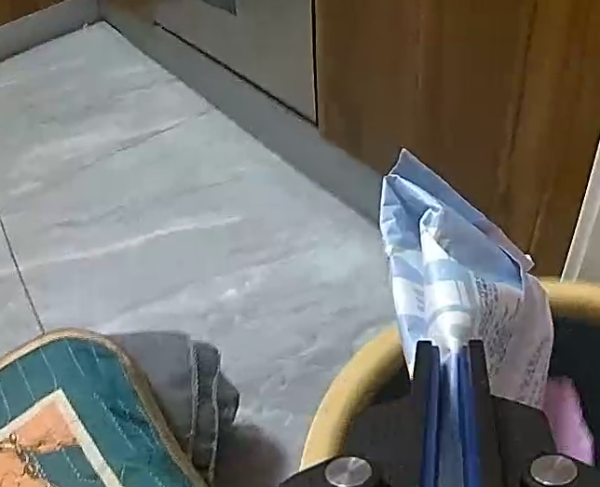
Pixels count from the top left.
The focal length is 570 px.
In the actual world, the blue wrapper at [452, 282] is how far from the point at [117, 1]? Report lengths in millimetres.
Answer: The distance is about 1429mm.
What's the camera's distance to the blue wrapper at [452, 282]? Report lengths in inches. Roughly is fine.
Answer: It's 5in away.
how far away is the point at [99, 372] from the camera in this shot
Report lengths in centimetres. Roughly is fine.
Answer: The depth is 35cm.
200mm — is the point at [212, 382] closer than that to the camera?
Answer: no
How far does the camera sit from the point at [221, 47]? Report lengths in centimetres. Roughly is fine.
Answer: About 92cm.
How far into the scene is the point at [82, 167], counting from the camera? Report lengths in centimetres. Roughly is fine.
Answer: It's roughly 96cm from the lens.
